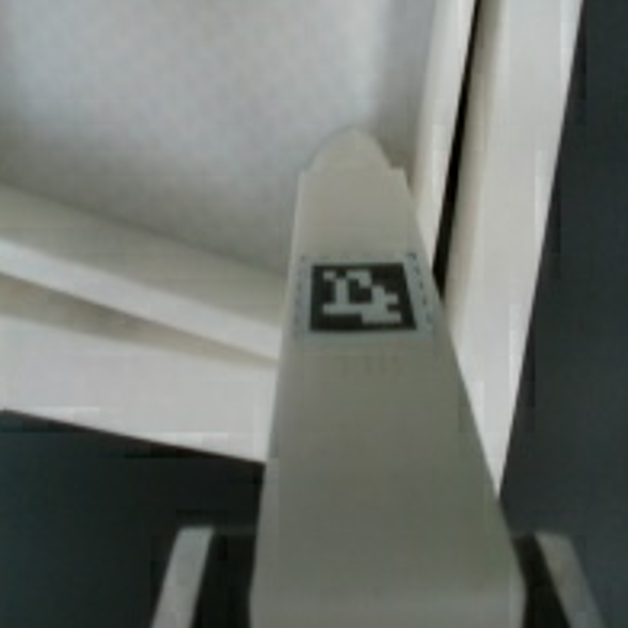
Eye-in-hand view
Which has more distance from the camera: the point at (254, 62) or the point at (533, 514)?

the point at (533, 514)

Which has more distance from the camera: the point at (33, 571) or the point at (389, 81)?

the point at (33, 571)

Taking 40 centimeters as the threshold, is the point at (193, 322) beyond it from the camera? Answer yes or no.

no

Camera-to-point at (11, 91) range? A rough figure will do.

approx. 18 centimeters

